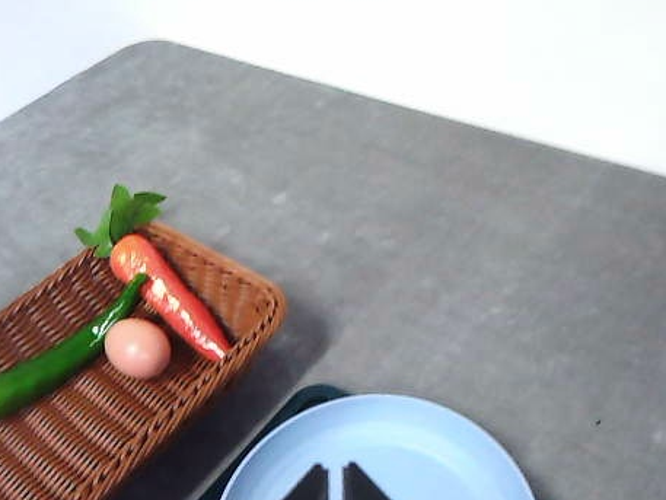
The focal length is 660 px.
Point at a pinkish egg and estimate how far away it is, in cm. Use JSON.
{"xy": [137, 347], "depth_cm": 49.5}
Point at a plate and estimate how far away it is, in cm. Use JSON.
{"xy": [439, 465], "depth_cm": 44.1}
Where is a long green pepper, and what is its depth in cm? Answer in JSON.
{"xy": [5, 392], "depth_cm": 48.9}
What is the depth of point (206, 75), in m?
0.872
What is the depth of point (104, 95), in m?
0.868
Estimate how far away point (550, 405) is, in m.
0.477
